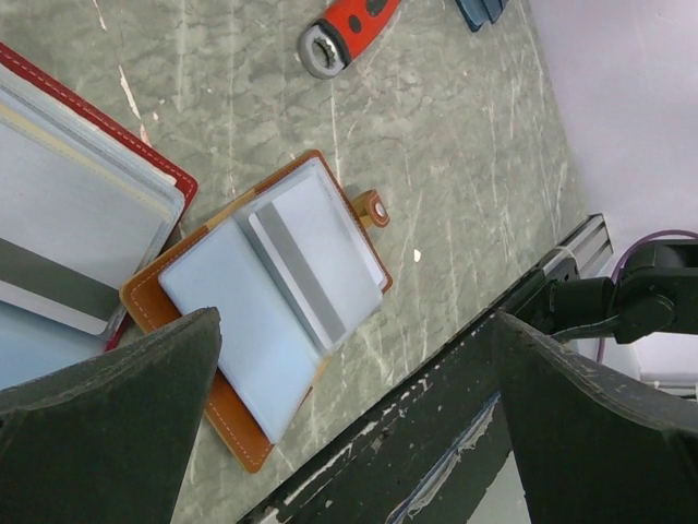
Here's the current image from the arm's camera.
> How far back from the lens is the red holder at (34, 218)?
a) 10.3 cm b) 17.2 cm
b)
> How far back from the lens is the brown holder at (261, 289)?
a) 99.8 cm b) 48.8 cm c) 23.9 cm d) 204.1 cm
c)
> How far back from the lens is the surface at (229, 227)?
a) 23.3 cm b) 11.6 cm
a)
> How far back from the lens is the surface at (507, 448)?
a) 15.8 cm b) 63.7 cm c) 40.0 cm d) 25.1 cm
c)
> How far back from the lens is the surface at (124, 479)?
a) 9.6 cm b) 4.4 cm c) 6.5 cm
a)
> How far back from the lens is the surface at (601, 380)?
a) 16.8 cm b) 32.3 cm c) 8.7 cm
c)
